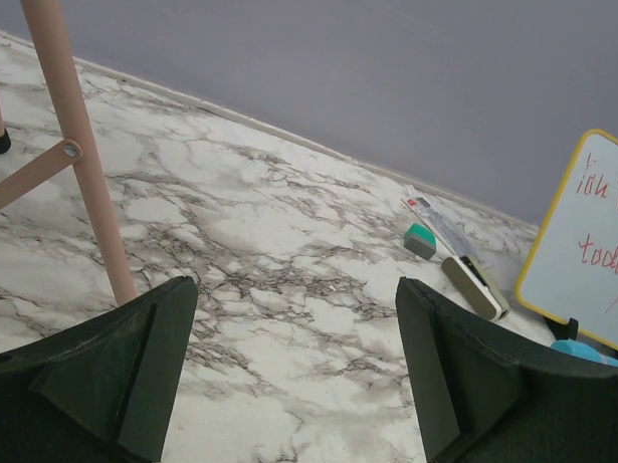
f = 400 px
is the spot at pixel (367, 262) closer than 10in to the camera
No.

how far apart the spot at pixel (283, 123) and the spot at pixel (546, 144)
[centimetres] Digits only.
53.1

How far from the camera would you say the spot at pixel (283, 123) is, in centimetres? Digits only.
67.5

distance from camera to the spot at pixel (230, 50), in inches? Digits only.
23.2

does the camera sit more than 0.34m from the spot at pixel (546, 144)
Yes.

